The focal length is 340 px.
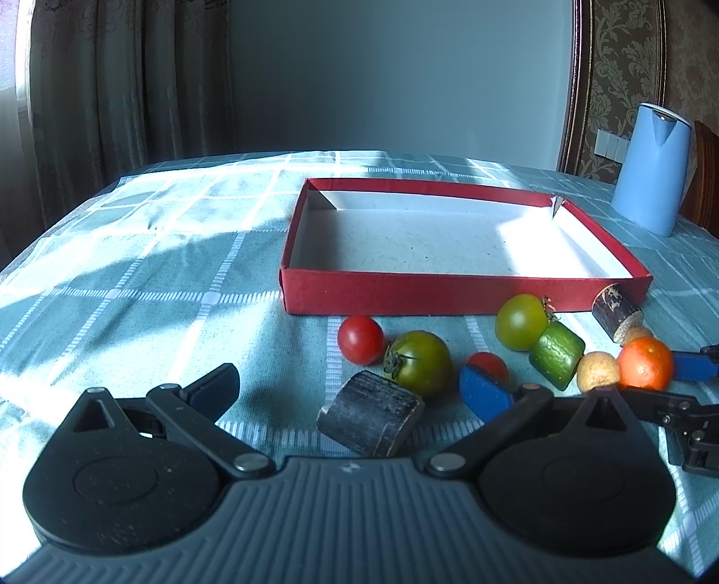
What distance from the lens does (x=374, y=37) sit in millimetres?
908

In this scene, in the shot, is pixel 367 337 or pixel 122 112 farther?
pixel 122 112

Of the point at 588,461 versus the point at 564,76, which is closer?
the point at 588,461

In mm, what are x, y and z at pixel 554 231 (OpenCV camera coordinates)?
(241, -63, 343)

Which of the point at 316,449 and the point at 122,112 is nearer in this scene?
the point at 316,449

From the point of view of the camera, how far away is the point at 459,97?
961 mm

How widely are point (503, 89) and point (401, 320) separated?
107.7 cm

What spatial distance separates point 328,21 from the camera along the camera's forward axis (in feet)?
2.946

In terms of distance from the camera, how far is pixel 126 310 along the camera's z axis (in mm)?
204

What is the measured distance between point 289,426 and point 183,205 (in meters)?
0.323

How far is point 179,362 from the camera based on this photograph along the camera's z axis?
171mm

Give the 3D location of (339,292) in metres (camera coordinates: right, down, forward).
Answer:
(-0.007, 0.004, 0.198)

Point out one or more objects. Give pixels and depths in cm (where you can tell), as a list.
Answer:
- dark green tomato [423,362]: 14.9 cm
- red cherry tomato [361,339]: 17.2 cm
- orange [645,364]
- yellow-green tomato [521,321]: 17.7 cm
- small tan ball [598,371]: 14.6 cm
- blue kettle [652,175]

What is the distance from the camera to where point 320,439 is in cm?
13.9

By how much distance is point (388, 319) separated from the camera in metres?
0.212

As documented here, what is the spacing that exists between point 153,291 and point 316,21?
1.151 metres

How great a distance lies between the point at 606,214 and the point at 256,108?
118.4 centimetres

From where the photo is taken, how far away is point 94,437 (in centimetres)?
5.5
